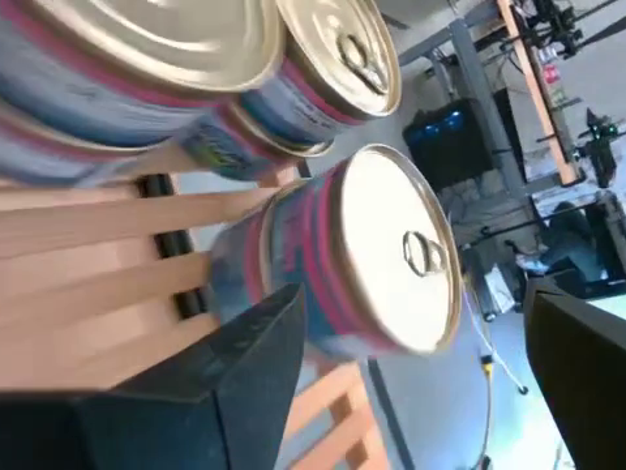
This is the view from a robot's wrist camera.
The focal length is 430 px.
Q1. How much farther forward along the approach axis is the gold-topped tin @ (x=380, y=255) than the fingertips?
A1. 1.9 inches along the approach axis.

